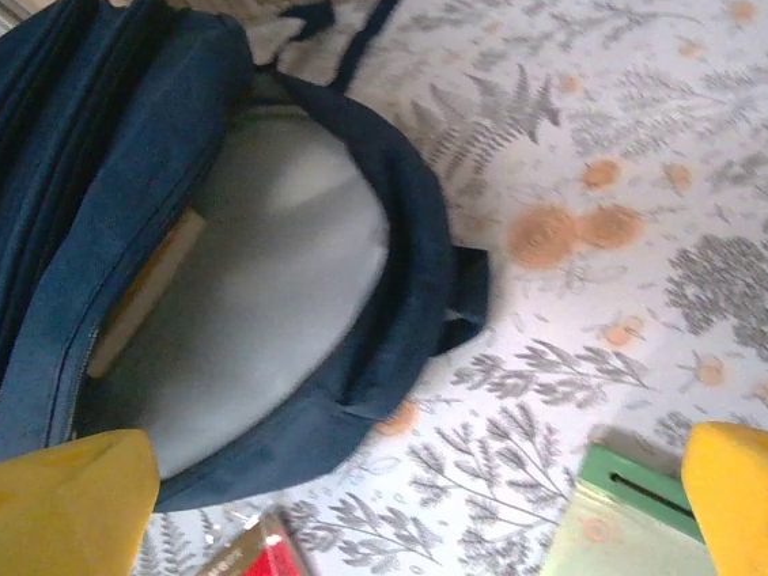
alignment offset from the gripper axis to the red packet at pixel x=263, y=552 (mm; count right and down as positive) = [-89, +222]
left or right from the fingertips to the backpack at pixel x=322, y=283 = left
forward reach from the jaw tips to the red packet at pixel x=263, y=552 (mm) = 137
the backpack at pixel x=322, y=283 offset from the fingertips along pointing direction (mm) = 184
